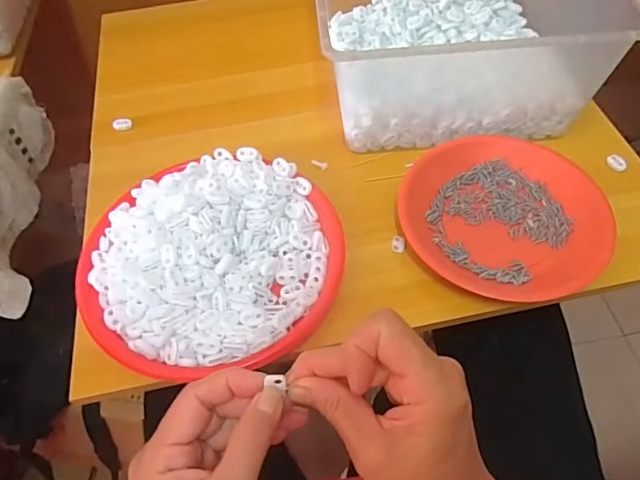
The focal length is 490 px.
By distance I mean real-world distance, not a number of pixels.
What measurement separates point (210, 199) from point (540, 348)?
0.352 meters

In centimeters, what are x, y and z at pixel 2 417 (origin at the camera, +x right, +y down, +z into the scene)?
(-42.1, 23.4, 65.2)

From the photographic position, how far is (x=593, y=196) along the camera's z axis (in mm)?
479

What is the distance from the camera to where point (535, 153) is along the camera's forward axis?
0.517 metres

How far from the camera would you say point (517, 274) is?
451 millimetres

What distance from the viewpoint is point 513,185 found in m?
0.509

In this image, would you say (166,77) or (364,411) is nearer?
(364,411)

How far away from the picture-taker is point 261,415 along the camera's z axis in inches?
10.31

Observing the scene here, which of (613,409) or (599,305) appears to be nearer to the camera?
(613,409)

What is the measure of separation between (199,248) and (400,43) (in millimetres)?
353

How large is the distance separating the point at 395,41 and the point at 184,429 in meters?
0.507

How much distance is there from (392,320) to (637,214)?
0.403 m

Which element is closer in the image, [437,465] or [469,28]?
[437,465]

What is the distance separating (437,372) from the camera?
234 millimetres

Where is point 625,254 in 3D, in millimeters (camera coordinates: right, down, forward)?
(318, 15, 511)

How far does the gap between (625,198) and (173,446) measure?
503 millimetres

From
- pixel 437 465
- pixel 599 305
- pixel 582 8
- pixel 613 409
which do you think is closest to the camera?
pixel 437 465

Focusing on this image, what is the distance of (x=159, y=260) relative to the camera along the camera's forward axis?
43.8 centimetres

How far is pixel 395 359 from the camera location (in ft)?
0.784

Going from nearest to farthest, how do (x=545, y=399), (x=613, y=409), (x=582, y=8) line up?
(x=545, y=399)
(x=582, y=8)
(x=613, y=409)

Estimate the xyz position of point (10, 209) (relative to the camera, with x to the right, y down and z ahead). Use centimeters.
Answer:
(-36.4, -3.6, 58.0)

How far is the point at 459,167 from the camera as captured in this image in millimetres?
521
